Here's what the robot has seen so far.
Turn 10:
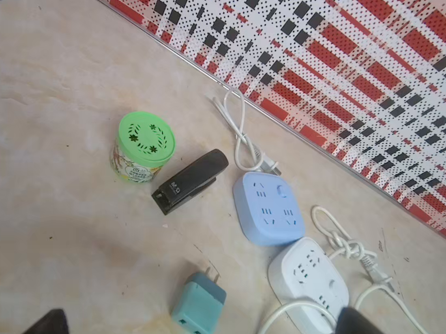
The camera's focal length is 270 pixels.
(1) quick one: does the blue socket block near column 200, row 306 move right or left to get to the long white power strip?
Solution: right
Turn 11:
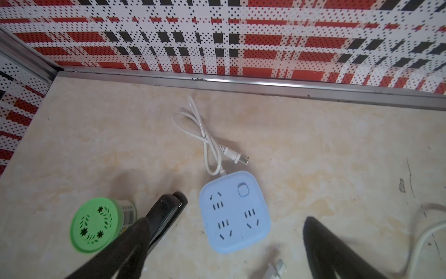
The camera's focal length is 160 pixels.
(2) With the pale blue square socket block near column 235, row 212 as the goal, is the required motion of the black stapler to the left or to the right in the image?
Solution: right
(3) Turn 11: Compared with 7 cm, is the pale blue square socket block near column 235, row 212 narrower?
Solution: no
